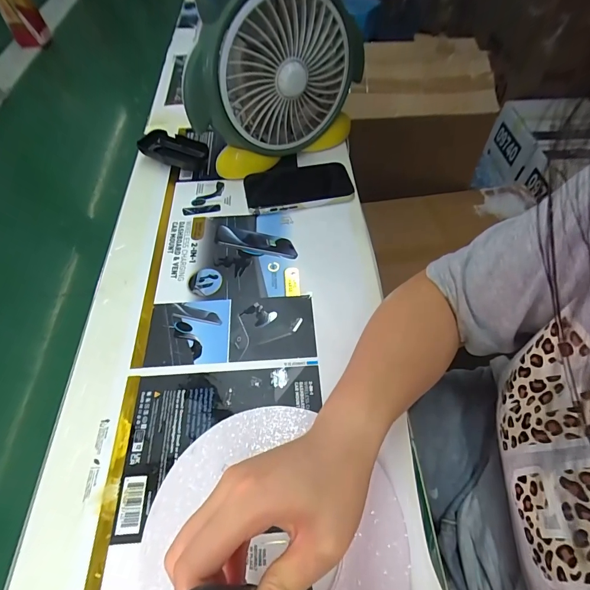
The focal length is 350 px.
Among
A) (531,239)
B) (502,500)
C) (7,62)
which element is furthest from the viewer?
(7,62)

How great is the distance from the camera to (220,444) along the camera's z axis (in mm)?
302

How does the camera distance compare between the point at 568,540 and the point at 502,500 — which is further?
the point at 502,500

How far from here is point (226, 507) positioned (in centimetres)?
17.2

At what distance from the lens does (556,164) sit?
133.9 cm

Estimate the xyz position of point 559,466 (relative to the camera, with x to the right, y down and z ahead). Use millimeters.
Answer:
(183, 119, 245)

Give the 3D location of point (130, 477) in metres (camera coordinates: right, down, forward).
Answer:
(-0.146, 0.162, 0.315)

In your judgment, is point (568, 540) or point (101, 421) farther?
point (101, 421)

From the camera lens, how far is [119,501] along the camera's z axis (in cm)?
30.5

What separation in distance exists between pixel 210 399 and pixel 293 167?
1.168 ft

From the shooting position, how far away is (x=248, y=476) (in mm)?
183

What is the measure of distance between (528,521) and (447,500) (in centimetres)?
15.3

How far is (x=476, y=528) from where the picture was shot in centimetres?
37.2

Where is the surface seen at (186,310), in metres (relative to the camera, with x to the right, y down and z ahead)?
(-0.126, 0.018, 0.412)

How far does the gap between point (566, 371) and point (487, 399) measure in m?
0.190

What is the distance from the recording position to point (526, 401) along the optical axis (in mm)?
281

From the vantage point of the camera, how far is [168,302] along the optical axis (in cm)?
41.7

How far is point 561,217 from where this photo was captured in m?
0.255

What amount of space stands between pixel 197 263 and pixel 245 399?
190 mm

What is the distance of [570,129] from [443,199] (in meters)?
0.866

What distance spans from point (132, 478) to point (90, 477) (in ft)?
0.122

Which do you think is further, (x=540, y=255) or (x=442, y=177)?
(x=442, y=177)

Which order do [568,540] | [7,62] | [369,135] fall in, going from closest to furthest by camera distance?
1. [568,540]
2. [369,135]
3. [7,62]
